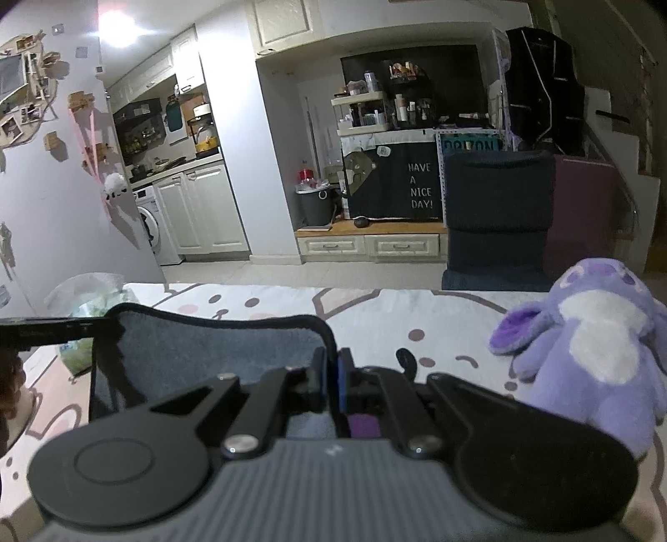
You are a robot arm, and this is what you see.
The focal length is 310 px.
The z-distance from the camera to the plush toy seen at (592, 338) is 0.20 m.
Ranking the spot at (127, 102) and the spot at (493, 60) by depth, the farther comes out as the spot at (127, 102).
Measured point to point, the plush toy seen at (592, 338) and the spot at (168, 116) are 3.46 m apart.
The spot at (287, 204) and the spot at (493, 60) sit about 1.66 m from each other.
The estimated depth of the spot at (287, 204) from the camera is 2.09 m.
